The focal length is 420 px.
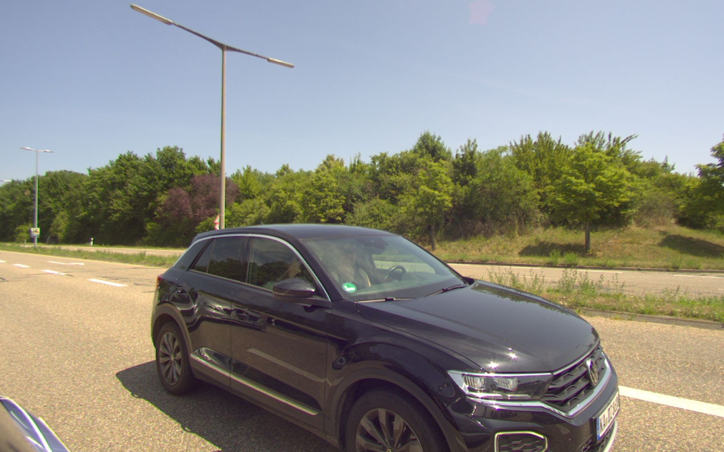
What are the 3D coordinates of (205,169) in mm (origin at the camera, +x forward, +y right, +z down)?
(51339, -18894, -6691)

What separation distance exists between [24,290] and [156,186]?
4754 cm

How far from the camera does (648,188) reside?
2830 centimetres

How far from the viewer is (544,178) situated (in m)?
29.0

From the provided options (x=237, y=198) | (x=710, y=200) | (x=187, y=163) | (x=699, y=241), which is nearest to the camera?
(x=710, y=200)

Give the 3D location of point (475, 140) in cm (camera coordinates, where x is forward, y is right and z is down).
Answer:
(3124, 851, -622)

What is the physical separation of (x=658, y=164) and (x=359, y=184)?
82.4 feet

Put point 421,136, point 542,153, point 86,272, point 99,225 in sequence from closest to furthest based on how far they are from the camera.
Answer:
1. point 86,272
2. point 542,153
3. point 421,136
4. point 99,225

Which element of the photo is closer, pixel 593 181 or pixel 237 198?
pixel 593 181

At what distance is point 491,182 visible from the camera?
29631 millimetres

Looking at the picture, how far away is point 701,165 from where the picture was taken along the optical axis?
24.5 meters

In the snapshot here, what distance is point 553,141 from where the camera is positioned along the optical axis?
3138 cm

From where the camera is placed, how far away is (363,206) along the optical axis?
33.7m

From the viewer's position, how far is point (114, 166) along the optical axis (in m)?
65.0

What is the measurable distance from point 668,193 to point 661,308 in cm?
2867

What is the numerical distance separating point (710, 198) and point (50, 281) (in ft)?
104

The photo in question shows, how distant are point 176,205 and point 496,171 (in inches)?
1396

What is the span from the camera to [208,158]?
52013 mm

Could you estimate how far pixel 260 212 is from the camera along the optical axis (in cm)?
4193

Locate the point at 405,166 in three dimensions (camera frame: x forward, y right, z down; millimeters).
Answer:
(35505, 3710, -4845)

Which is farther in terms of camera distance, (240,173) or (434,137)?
(240,173)

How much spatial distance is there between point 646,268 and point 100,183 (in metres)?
71.7

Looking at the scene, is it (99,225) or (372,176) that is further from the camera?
(99,225)
